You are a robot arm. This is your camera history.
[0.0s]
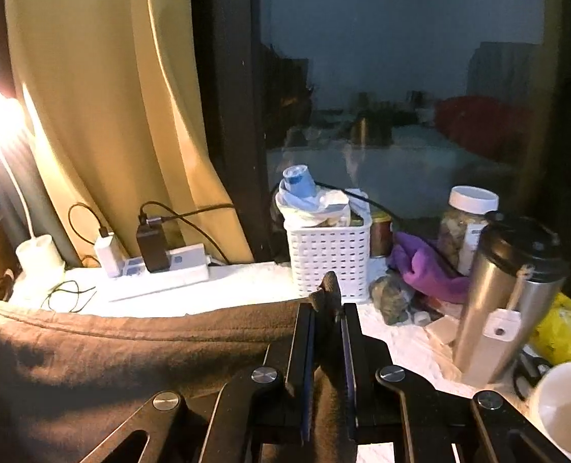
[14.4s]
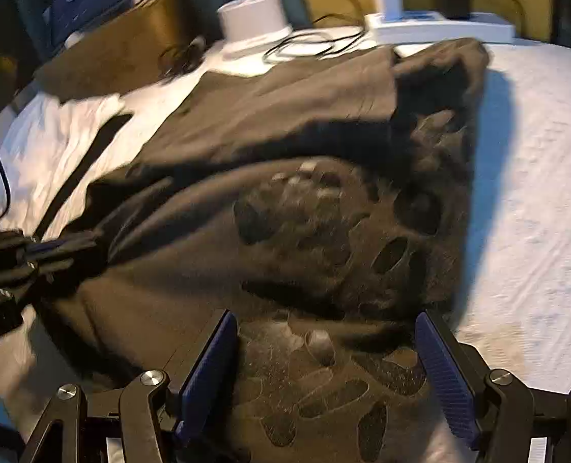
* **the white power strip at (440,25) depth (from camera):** 28 centimetres
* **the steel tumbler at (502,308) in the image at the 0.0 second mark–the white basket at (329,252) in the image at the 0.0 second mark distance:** 20 centimetres
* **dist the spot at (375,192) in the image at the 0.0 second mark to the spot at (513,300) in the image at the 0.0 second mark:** 35 centimetres
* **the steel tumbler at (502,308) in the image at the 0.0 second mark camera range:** 19 centimetres
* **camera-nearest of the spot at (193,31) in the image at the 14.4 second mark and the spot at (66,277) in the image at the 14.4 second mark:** the spot at (66,277) in the image at the 14.4 second mark
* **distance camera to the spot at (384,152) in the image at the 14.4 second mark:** 13 centimetres
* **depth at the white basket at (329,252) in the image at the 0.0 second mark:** 36 centimetres
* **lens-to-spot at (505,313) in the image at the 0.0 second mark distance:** 19 centimetres
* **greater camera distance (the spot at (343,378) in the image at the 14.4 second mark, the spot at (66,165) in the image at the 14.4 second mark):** the spot at (66,165) in the image at the 14.4 second mark
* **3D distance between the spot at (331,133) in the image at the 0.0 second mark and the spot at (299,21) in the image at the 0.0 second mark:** 18 centimetres
